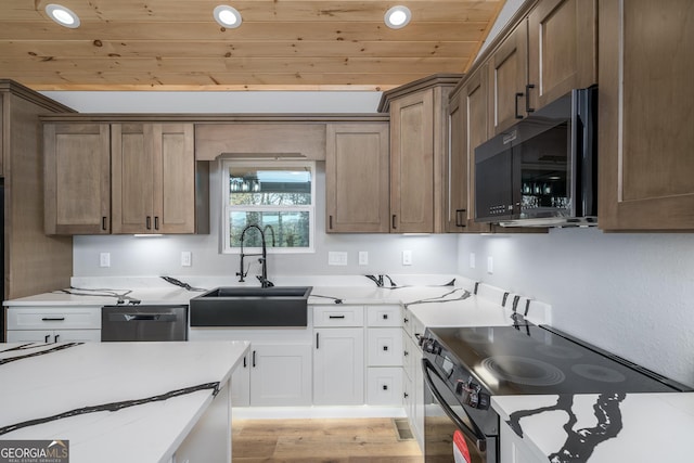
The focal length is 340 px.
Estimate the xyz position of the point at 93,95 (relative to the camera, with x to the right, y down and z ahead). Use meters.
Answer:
(-2.19, -1.17, 2.97)

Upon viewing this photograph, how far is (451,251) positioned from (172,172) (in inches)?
92.0

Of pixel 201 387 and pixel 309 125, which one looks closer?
pixel 201 387

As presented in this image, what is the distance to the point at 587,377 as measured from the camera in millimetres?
1125

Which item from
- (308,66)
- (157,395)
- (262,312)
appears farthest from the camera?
(308,66)

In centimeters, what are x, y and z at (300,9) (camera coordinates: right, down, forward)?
(-31, -148, 228)

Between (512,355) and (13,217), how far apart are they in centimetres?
314

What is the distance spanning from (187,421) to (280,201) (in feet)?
7.74

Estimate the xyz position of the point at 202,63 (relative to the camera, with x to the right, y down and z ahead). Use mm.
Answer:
(-1140, -1324, 2705)

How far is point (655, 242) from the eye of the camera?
1154 mm

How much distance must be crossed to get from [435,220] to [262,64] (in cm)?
182

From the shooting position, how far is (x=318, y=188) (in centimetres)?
300

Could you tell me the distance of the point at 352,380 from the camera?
237 centimetres

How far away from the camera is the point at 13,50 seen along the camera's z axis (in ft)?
8.36

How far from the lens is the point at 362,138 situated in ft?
8.54

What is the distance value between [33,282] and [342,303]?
226cm

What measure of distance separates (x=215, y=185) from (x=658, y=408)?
2.96 m

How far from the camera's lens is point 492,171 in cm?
152

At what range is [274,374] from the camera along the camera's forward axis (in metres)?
2.35

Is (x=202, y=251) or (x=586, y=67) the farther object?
(x=202, y=251)

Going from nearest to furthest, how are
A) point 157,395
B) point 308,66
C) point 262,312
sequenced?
point 157,395 < point 262,312 < point 308,66

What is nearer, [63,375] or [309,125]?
[63,375]

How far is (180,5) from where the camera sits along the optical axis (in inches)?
88.9
